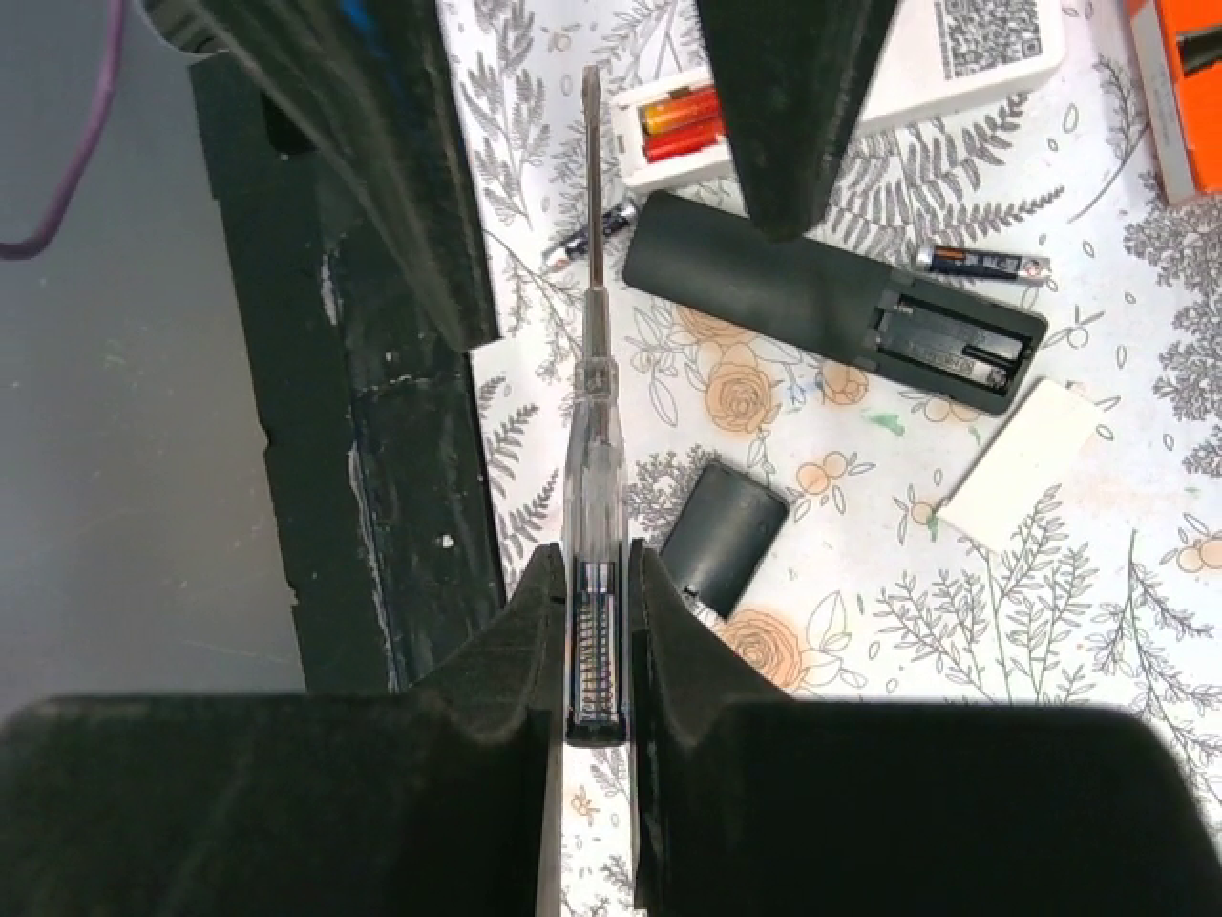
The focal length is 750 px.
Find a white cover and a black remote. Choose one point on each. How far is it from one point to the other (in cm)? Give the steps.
White cover: at (1007, 459), depth ≈ 26.5 cm
Black remote: at (764, 287), depth ≈ 27.5 cm
Gap in the image plane ≈ 10.5 cm
Depth gap = 27.5 − 26.5 = 1.0 cm
Straight-line distance = √(gap in the image plane² + depth gap²) = √(10.5² + 1.0²) = 10.5 cm
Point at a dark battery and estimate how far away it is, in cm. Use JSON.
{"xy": [984, 258], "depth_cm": 25.4}
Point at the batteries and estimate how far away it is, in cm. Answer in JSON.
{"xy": [678, 121], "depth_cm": 27.0}
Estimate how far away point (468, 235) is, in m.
0.091
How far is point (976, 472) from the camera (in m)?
0.269
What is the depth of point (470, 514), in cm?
34.4
